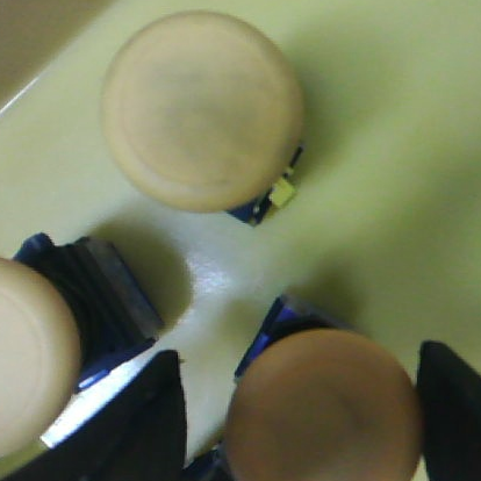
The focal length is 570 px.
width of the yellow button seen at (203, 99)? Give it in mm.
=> About 38 mm.
